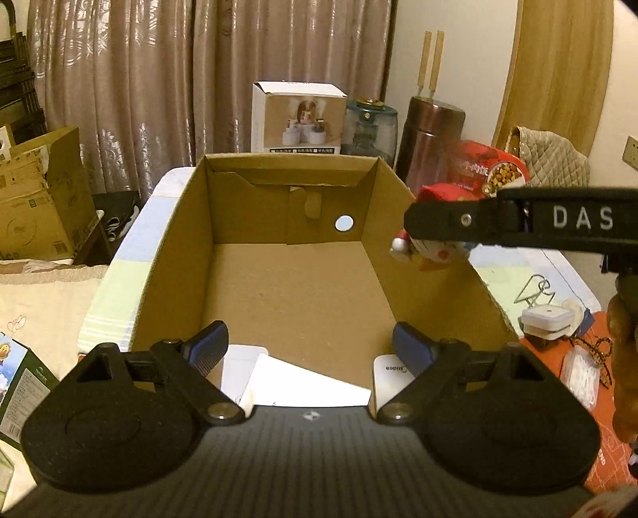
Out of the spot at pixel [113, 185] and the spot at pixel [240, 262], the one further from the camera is the spot at pixel [113, 185].
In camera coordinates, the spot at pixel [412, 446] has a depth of 4.8 cm.
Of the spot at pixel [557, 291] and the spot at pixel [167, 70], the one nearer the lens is the spot at pixel [557, 291].
